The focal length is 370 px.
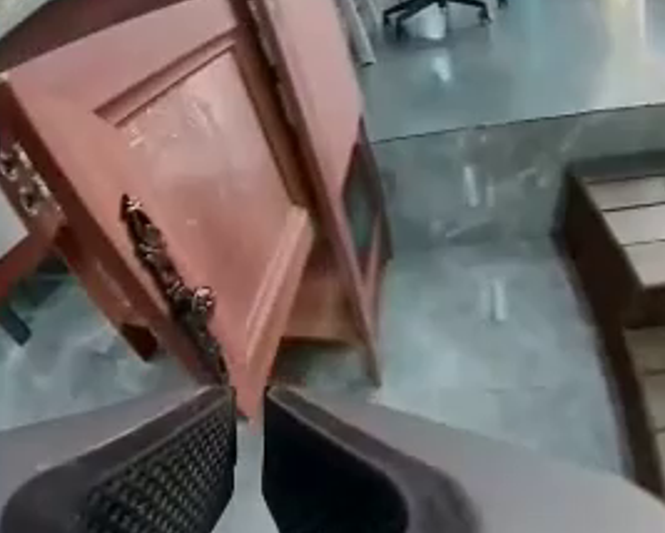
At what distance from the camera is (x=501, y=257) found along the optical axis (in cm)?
86.3

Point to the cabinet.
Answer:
(200, 153)

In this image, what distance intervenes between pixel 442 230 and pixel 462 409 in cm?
41.2

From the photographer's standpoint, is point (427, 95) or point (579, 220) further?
point (427, 95)

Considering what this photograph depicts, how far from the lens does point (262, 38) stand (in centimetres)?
31.7

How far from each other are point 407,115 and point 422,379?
574mm

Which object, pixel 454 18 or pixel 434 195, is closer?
pixel 434 195

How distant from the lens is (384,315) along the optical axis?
832mm

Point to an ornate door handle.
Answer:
[160,262]

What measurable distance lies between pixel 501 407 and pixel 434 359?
5.86 inches

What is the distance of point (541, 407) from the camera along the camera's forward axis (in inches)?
24.08

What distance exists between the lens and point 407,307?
2.740 ft

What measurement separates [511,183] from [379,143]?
0.299 meters

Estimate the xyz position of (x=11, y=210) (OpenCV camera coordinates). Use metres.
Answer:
(-0.561, -0.079, 0.503)

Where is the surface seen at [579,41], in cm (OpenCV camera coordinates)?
(82.4, -66.5, 99.4)

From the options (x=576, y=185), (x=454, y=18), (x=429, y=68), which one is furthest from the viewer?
(x=454, y=18)

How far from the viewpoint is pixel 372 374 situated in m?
0.703

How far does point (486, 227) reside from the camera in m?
0.874

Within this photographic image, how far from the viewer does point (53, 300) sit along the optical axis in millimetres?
1170
